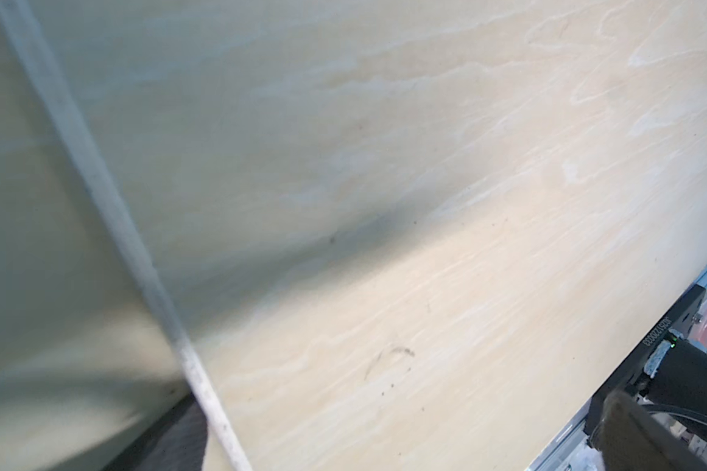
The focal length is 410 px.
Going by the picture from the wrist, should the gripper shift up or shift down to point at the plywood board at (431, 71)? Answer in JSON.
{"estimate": "up"}
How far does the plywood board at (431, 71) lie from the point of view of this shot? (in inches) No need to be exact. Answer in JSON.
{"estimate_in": 4}
